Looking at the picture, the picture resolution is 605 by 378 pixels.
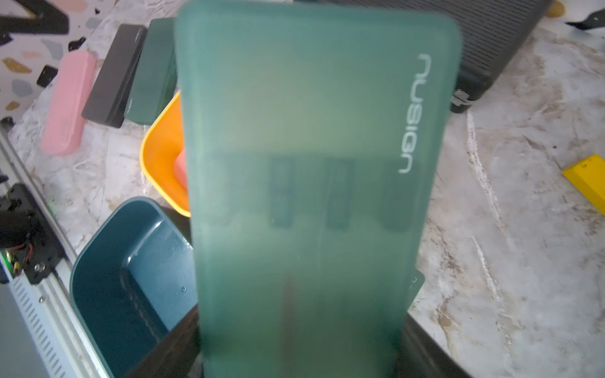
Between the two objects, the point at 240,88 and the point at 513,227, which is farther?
the point at 513,227

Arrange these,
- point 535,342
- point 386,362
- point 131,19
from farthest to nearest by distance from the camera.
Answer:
1. point 131,19
2. point 535,342
3. point 386,362

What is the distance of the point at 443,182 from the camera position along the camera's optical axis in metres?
0.277

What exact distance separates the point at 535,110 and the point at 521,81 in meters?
0.041

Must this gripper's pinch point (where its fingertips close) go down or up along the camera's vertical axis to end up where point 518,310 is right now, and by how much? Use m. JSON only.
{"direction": "down", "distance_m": 0.077}

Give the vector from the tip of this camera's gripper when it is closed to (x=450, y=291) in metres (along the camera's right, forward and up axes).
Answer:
(0.181, 0.158, -0.065)

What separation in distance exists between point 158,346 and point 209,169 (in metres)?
0.054

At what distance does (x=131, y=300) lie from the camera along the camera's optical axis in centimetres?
32.4

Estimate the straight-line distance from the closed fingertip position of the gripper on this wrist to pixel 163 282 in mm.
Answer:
324

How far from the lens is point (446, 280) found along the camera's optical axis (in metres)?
0.256

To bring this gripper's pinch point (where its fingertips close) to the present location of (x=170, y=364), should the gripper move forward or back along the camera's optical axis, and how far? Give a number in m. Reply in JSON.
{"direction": "back", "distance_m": 0.032}

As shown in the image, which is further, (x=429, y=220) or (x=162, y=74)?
(x=162, y=74)

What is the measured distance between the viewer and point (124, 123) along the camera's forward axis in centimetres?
41.1

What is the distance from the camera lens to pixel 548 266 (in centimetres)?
23.9

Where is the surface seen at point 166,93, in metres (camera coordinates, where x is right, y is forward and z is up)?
(-0.237, 0.382, 0.158)

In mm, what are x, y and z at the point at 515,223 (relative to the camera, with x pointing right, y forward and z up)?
(260, 253, -40)

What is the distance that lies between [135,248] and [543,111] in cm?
60.9

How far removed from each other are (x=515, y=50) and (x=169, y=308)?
539mm

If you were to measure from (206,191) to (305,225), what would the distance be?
0.030 metres

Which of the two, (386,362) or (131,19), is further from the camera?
(131,19)

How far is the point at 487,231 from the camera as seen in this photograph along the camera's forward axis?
0.842 feet

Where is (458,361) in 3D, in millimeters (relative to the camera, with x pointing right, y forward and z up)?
(181, 239, -183)

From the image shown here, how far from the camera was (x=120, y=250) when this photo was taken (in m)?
0.332

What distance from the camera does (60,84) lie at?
0.448 metres

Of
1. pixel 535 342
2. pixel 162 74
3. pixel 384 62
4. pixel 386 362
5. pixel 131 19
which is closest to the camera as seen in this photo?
pixel 384 62

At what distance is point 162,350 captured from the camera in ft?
0.209
